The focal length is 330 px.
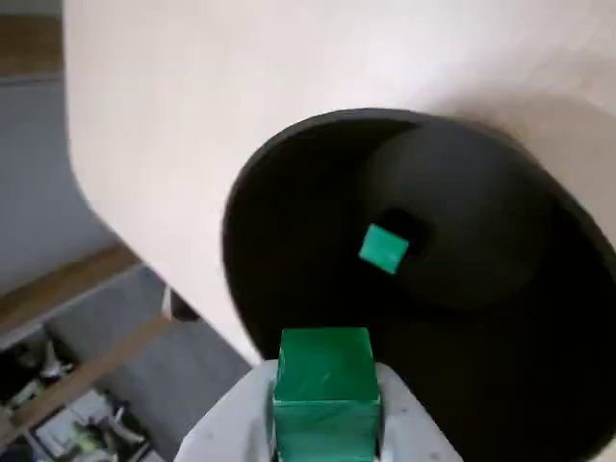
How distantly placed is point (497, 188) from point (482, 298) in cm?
5.8

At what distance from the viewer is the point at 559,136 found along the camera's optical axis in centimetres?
13.0

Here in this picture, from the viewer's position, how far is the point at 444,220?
170 millimetres

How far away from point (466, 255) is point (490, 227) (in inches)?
0.71

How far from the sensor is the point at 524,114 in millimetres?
135

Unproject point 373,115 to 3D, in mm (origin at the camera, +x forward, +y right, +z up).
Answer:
(81, 22, 33)

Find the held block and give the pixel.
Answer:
(324, 380)

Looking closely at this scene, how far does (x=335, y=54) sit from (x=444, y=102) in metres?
0.063

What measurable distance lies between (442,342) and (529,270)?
53 mm

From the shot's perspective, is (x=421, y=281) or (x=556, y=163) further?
(x=421, y=281)

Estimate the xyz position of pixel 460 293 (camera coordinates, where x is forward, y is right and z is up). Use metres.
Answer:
(0.180, 0.096, -0.022)

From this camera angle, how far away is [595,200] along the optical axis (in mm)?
131

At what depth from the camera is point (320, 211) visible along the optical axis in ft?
0.591

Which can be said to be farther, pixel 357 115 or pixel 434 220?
pixel 434 220

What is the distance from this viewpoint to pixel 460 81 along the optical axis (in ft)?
0.470

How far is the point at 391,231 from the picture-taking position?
18.8cm

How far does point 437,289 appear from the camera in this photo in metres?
0.186

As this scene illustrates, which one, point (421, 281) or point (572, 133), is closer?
point (572, 133)
